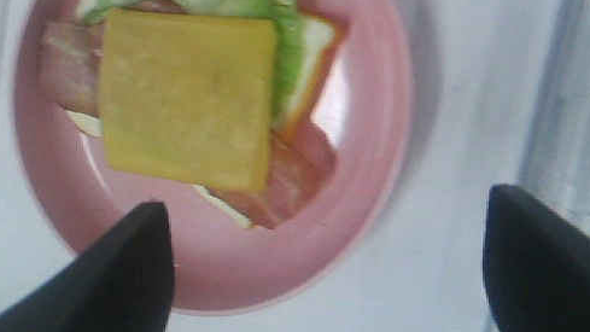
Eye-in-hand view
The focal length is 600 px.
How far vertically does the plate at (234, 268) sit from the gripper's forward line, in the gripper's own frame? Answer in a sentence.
Jog 12.6 cm down.

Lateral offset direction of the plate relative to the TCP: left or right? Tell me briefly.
Left, judging by the image.

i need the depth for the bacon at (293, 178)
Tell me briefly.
Maybe 27.6 cm.

